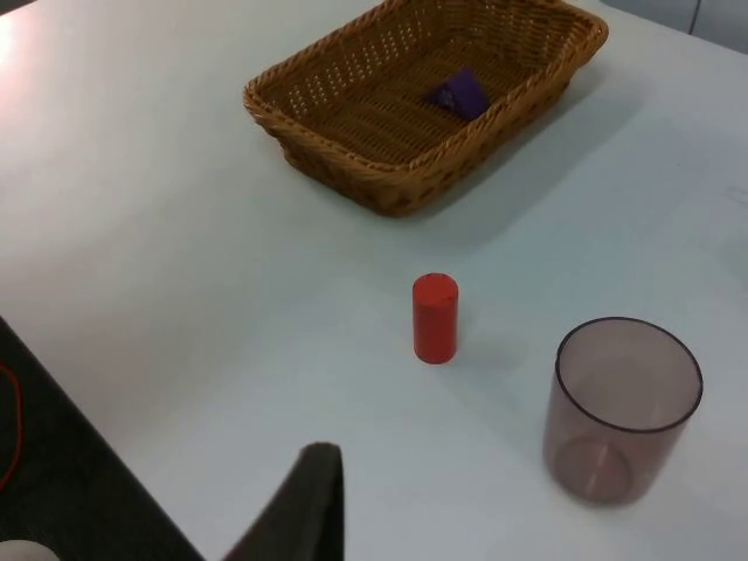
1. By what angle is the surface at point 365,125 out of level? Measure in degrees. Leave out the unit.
0
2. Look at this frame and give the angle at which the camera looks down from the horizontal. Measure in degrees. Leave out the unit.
47
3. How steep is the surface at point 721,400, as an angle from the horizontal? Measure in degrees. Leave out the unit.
0
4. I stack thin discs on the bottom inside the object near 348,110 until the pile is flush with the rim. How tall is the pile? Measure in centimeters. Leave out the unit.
5.7
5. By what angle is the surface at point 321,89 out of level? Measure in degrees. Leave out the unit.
75
